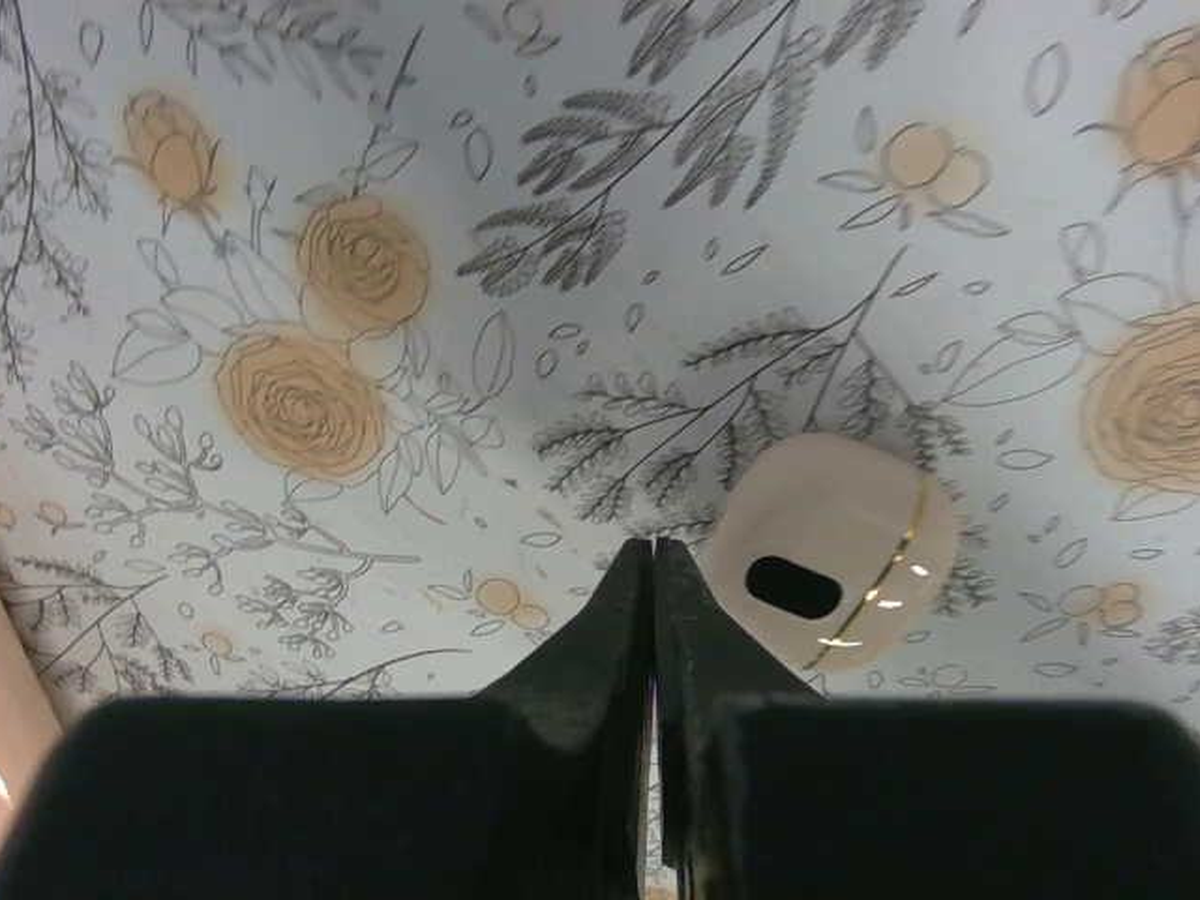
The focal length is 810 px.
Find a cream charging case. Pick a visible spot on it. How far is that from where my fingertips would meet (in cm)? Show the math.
Where the fingertips would meet: at (655, 559), depth ~ 14.9 cm
Cream charging case: at (831, 544), depth ~ 15.7 cm
Ahead = object depth - fingertip depth = 15.7 - 14.9 = 0.8 cm
Right of the fingertips ~ 3.4 cm
Down from the fingertips ~ -0.2 cm
Distance = sqrt(ahead**2 + right**2 + down**2) = sqrt(0.8**2 + 3.4**2 + (-0.2)**2) = 3.5 cm
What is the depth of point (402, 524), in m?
0.196
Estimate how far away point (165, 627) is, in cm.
23.3
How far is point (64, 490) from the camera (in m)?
0.207
